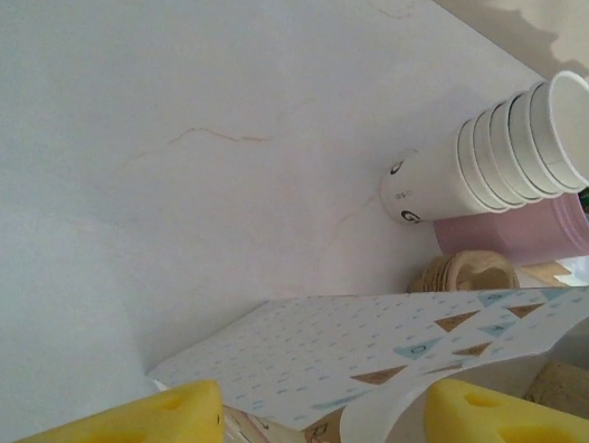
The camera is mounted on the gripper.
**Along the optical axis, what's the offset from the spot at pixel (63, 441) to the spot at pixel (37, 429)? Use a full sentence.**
The depth gap between the spot at pixel (63, 441) and the farther spot at pixel (37, 429) is 7.7 inches.

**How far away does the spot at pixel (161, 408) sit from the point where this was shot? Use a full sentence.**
Along the camera's viewing axis, the spot at pixel (161, 408) is 3.0 inches out.

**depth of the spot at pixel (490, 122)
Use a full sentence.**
The spot at pixel (490, 122) lies at roughly 13.2 inches from the camera.

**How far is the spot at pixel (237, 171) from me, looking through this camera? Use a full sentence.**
The picture puts the spot at pixel (237, 171) at a depth of 14.6 inches.

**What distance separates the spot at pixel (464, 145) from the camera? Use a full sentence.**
The spot at pixel (464, 145) appears at a camera distance of 13.9 inches.

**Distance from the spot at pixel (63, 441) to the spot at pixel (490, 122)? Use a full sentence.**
The distance from the spot at pixel (490, 122) to the spot at pixel (63, 441) is 13.6 inches.

